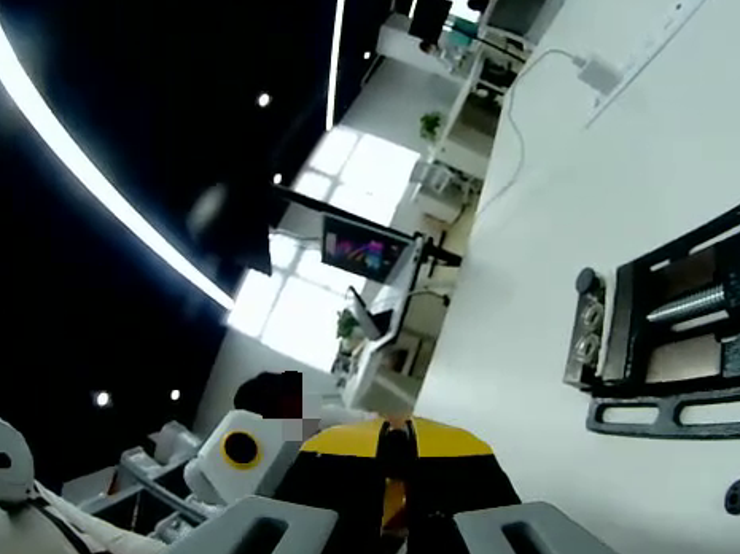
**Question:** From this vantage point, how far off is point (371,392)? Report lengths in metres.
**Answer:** roughly 2.30 m

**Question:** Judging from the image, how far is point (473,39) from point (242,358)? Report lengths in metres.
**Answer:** roughly 4.86 m

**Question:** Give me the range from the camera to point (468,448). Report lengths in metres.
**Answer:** roughly 0.08 m

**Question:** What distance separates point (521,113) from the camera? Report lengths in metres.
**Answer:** roughly 0.72 m

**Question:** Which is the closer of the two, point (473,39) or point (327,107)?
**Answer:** point (473,39)

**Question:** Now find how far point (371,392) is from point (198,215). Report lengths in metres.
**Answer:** roughly 1.74 m

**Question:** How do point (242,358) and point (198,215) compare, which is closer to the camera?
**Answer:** point (198,215)

